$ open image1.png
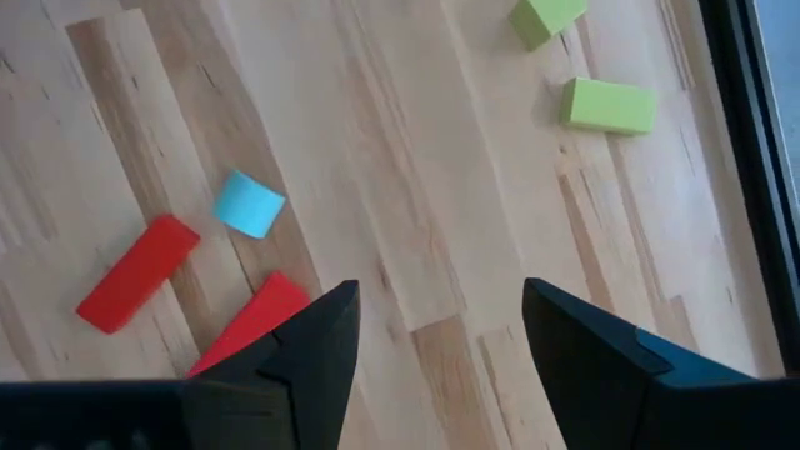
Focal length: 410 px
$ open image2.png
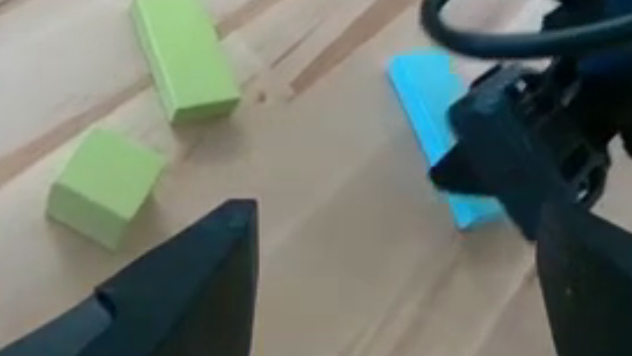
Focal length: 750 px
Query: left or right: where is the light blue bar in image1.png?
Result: Left.
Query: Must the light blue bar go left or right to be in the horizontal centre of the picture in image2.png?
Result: Left.
